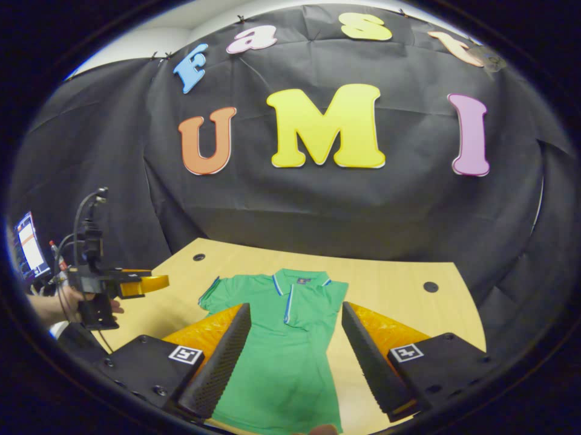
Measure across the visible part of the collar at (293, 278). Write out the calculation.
Physical size: about 16.7 cm
Endpoints: (273, 284), (325, 271)
Size in the image = sqrt((325 - 273)^2 + (284 - 271)^2) = 54 px
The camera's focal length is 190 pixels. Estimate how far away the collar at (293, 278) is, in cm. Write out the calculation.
Depth = focal length * physical size / size in the image = 190 * 16.7 / 54 = 58.8 cm
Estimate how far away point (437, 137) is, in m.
0.395
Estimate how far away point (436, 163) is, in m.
0.428
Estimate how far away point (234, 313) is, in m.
0.125
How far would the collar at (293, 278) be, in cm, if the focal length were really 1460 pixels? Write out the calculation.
Depth = focal length * physical size / size in the image = 1460 * 16.7 / 54 = 451.5 cm
